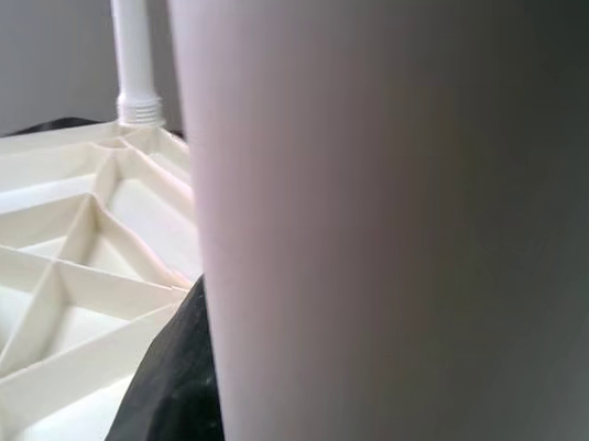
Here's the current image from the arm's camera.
[request] How much further from the lens than the loose white leg at pixel [401, 222] is the spot at [52, 346]?
1. 9.2 centimeters
2. 38.3 centimeters
3. 4.5 centimeters
4. 18.8 centimeters
[reply] 4. 18.8 centimeters
[request] the spot at [527, 419] further than 3 centimeters from cam
1. No
2. Yes
[reply] 2. Yes
[request] How far is the spot at [84, 174] from where the picture was taken?
1. 40.8 centimeters
2. 20.8 centimeters
[reply] 1. 40.8 centimeters
[request] depth of the spot at [486, 323]
1. 5.5 centimeters
2. 9.4 centimeters
3. 1.8 centimeters
4. 3.2 centimeters
[reply] 1. 5.5 centimeters
[request] Guess how far the spot at [476, 160] is from the lens.
1. 4.7 centimeters
2. 2.8 centimeters
3. 1.7 centimeters
[reply] 1. 4.7 centimeters
[request] Camera-to-spot at [523, 430] range?
1. 1.3 centimeters
2. 13.5 centimeters
3. 2.9 centimeters
4. 6.2 centimeters
[reply] 4. 6.2 centimeters
[request] Now find how far the spot at [486, 323] is from the loose white leg at pixel [401, 222].
[reply] 1.7 centimeters
[request] I'd like the distance from the camera to the spot at [275, 300].
1. 4.0 centimeters
2. 1.7 centimeters
3. 2.6 centimeters
4. 6.2 centimeters
[reply] 4. 6.2 centimeters
